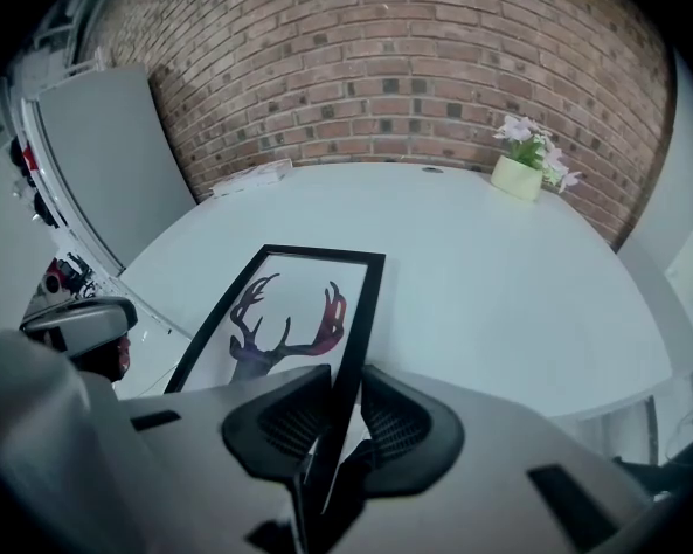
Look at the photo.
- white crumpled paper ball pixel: not found
- viewer distance to the point at (416, 206) (mm): 277
- front-most of the point at (427, 193), the point at (461, 333): point at (461, 333)
- the pale flat box depth (mm): 476
